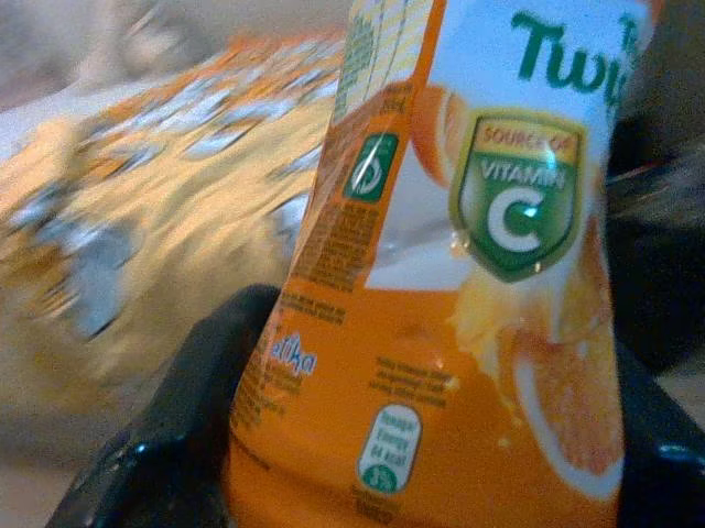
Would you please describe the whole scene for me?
A bottle with an orange, white and green label is close to the camera, with dark gripper fingers on either side of it. Behind it on the left is a blurry yellow fabric-like item with grey and orange patches. The rest of the background is dim and out of focus.

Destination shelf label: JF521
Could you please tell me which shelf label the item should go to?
The item should go to the shelf labelled JF521.

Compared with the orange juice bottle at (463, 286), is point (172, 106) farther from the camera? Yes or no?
yes

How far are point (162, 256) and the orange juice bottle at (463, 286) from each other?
21.4in

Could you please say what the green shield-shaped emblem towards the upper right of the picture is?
It is a label badge that reads "Source of Vitamin C".

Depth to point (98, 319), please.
Maybe 22.8in.

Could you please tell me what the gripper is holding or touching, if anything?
An orange drink bottle.

